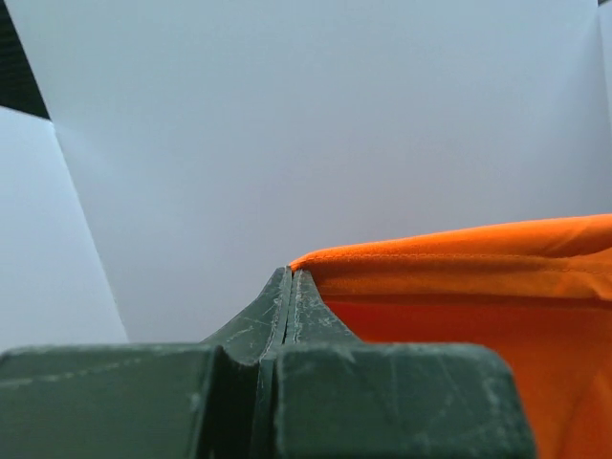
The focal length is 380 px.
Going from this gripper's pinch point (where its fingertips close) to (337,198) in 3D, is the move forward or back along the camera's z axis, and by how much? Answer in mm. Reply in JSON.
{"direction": "forward", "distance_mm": 689}

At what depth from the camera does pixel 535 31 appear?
0.824 meters

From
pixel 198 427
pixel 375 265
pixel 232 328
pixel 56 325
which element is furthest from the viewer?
pixel 56 325

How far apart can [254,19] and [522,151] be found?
0.664 metres

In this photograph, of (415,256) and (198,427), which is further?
(415,256)

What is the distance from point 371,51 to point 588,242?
2.553ft

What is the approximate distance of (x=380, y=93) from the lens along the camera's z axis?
81.5 centimetres

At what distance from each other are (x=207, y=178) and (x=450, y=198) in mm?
552

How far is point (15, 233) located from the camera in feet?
2.335

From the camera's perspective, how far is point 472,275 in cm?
14.3

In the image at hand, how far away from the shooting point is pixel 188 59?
0.820 meters

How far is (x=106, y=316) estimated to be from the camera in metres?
0.867

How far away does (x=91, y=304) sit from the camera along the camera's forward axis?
838 mm

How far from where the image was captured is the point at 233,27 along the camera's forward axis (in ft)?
2.658

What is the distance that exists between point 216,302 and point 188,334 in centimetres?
10.7

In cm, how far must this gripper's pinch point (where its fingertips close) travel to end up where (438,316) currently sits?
6.3

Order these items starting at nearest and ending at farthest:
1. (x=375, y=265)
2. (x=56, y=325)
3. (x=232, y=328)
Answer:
(x=232, y=328), (x=375, y=265), (x=56, y=325)

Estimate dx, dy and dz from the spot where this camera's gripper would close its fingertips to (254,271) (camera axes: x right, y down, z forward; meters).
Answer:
(-0.119, 0.068, 0.720)

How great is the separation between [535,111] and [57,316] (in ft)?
3.664

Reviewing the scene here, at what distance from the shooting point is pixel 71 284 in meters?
0.801

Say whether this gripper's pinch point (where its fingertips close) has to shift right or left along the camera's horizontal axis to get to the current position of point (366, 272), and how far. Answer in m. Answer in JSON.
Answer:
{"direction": "right", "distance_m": 0.028}

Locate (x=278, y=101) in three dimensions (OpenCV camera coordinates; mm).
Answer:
(-66, -293, 822)

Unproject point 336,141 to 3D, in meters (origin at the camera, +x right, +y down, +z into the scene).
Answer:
(0.060, -0.207, 0.826)

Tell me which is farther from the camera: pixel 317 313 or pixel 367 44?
pixel 367 44

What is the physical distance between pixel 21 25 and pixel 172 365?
1108 millimetres

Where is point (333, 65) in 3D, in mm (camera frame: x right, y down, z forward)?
(53, -369, 812)

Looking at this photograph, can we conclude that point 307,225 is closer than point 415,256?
No
